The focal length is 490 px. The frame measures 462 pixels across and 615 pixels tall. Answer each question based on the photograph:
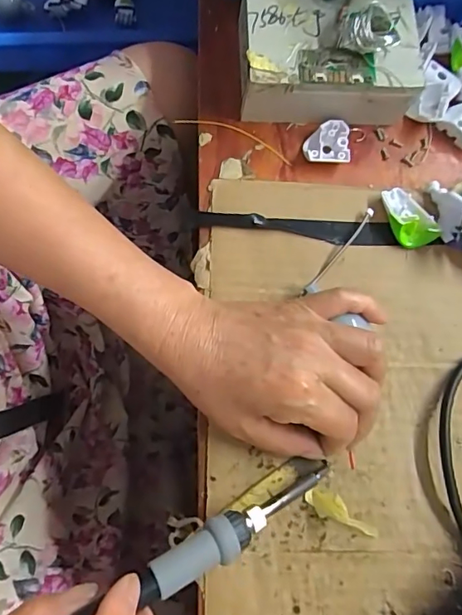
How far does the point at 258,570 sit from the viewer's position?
0.313 meters

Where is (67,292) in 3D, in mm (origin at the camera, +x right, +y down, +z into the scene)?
(-98, -10, 291)

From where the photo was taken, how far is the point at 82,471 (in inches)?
20.60

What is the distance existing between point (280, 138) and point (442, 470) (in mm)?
248

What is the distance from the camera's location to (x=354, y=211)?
1.143 ft

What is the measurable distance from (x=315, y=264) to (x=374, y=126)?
0.123 meters

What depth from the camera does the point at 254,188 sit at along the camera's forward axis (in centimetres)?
34.8

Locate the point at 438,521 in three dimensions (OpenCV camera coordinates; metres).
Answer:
(0.124, 0.126, 0.325)

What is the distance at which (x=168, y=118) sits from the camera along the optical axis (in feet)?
1.316

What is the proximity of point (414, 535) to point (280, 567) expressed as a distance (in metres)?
0.083

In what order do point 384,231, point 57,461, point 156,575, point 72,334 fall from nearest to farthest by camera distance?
point 156,575
point 384,231
point 57,461
point 72,334

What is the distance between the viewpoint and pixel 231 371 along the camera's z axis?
0.275 meters

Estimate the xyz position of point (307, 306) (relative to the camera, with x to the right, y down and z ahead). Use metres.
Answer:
(0.045, -0.002, 0.298)

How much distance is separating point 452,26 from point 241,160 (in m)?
0.209

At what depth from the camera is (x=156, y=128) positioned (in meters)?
0.404

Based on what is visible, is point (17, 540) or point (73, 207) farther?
point (17, 540)

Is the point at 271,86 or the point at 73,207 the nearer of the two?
the point at 73,207

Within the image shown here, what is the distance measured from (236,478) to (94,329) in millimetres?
256

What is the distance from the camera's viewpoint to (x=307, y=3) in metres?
0.322

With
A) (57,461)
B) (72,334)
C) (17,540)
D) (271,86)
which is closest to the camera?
(271,86)

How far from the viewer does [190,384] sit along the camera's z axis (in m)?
0.284

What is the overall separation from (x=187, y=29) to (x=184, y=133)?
229mm

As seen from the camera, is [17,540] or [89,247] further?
[17,540]
